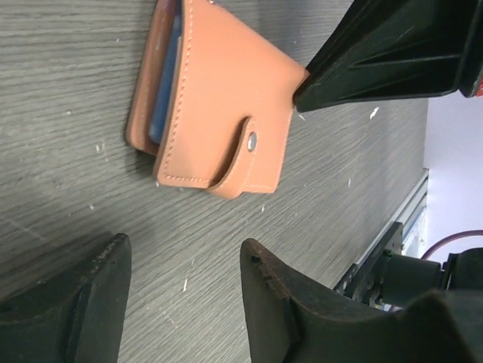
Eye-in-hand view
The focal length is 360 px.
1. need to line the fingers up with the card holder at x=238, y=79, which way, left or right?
right
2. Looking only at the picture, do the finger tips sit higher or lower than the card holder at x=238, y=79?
lower
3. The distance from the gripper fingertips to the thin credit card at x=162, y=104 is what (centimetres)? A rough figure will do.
6 cm
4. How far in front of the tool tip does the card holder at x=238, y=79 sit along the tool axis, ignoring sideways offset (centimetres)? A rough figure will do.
7 cm
